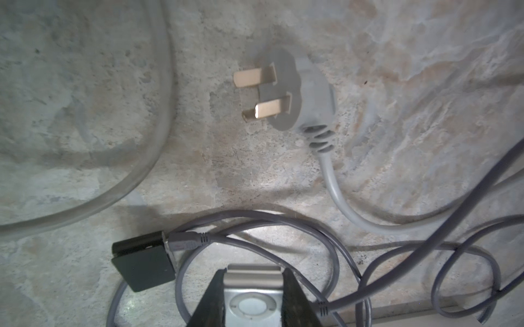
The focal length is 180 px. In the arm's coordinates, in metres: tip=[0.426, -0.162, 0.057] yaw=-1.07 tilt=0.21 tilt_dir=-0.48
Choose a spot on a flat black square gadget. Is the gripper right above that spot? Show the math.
Flat black square gadget: at (142, 262)
Spot straight below the gripper: (254, 275)
Error right in the image ~ -0.063 m
Error up in the image ~ -0.005 m, ignoring height (the point only appears above the landing spot because of the viewpoint)
Image right, in the arm's axes = (cos(yaw), sin(yaw)) = (cos(-1.07), sin(-1.07)) = (0.480, -0.877)
Image up, in the arm's axes = (-sin(yaw), cos(yaw)) = (0.877, 0.480)
Move = error right * image right + error up * image up = -0.063 * (0.480, -0.877) + (-0.005) * (0.877, 0.480) = (-0.035, 0.053) m
New position = tip + move = (0.426, -0.162) + (-0.035, 0.053) = (0.391, -0.109) m
Distance to move = sqrt((-0.035)**2 + 0.053**2) = 0.064 m
Lined up (within 0.02 m)? 0.064 >= 0.02, so no
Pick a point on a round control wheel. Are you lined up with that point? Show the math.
Round control wheel: at (252, 307)
Spot straight below the gripper: (254, 275)
Error right in the image ~ -0.004 m
Error up in the image ~ 0.002 m
Image right, in the arm's axes = (cos(yaw), sin(yaw)) = (cos(-1.07), sin(-1.07)) = (0.480, -0.877)
Image up, in the arm's axes = (-sin(yaw), cos(yaw)) = (0.877, 0.480)
Move = error right * image right + error up * image up = -0.004 * (0.480, -0.877) + 0.002 * (0.877, 0.480) = (0.000, 0.004) m
New position = tip + move = (0.426, -0.162) + (0.000, 0.004) = (0.426, -0.158) m
Distance to move = sqrt(0.000**2 + 0.004**2) = 0.004 m
Lined up (within 0.02 m)? 0.004 < 0.02, so yes
